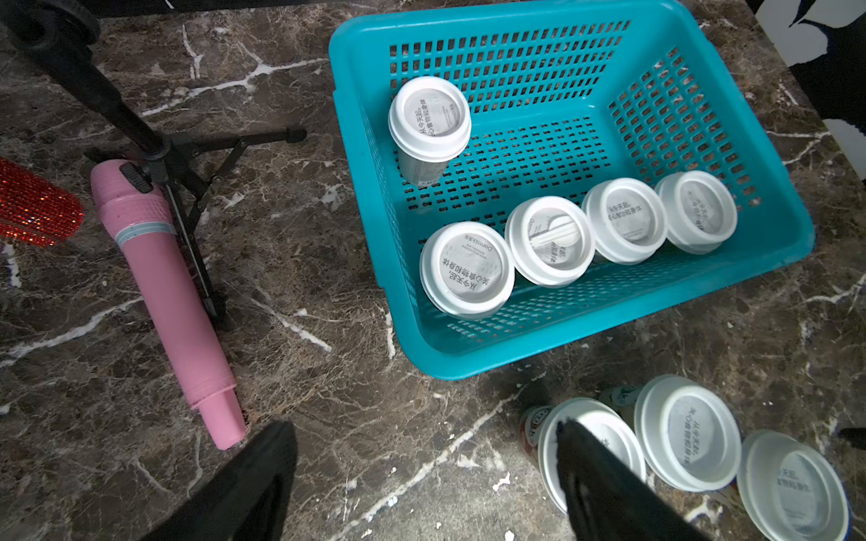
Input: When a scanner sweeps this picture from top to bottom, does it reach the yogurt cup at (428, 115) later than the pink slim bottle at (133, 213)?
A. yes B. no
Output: B. no
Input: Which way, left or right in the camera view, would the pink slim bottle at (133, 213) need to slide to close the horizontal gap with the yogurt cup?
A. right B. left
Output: A. right
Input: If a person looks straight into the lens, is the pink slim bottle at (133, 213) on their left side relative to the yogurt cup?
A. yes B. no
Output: B. no
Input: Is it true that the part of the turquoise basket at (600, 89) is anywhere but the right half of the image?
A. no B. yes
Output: A. no
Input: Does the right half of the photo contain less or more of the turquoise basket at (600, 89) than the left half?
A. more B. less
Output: A. more
